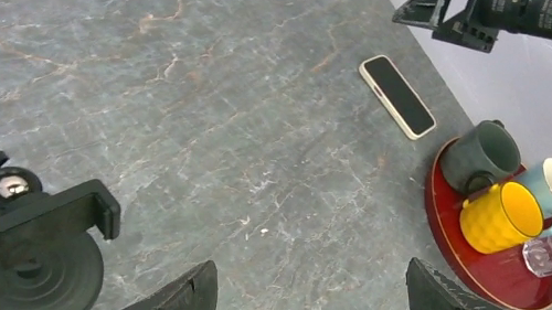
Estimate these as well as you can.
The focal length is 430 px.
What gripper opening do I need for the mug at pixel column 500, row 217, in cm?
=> ~11.3cm
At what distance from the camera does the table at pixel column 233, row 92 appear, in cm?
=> ~55.3cm
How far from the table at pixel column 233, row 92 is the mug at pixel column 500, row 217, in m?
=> ~0.395m
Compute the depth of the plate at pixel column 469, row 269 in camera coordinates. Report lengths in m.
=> ~0.632m
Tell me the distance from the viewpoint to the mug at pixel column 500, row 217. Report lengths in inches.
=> ~23.3in
